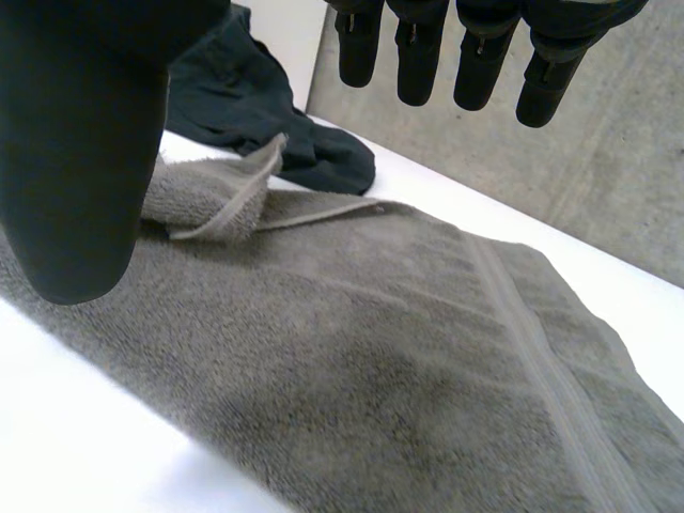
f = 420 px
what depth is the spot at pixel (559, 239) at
59.4 cm
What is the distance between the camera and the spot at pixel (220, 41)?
59.8 cm
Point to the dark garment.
(257, 107)
